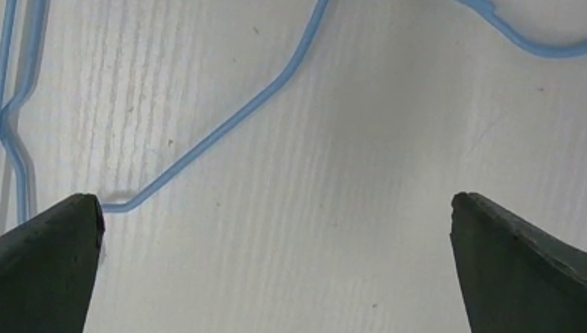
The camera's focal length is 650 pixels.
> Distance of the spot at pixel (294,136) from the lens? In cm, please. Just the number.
25.9
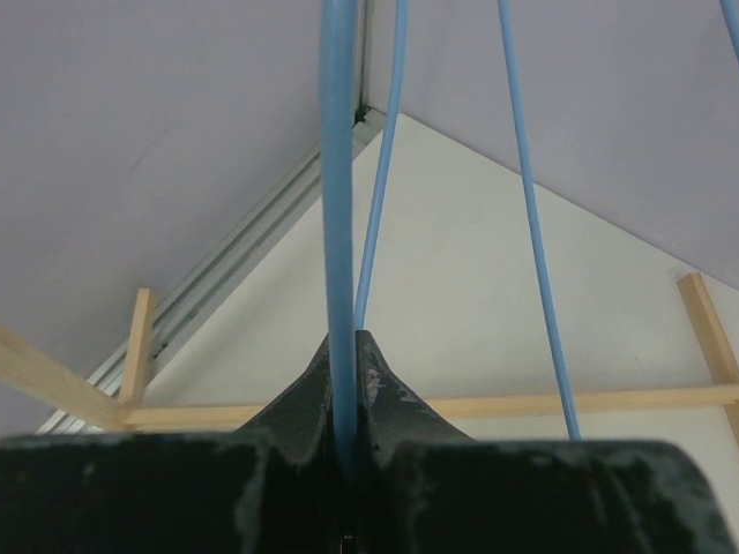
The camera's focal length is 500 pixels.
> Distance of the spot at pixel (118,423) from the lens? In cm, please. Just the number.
42.0
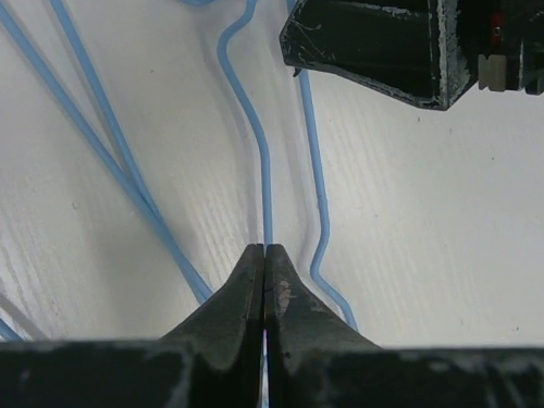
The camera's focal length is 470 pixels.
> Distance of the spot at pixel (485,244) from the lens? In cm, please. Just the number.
25.1
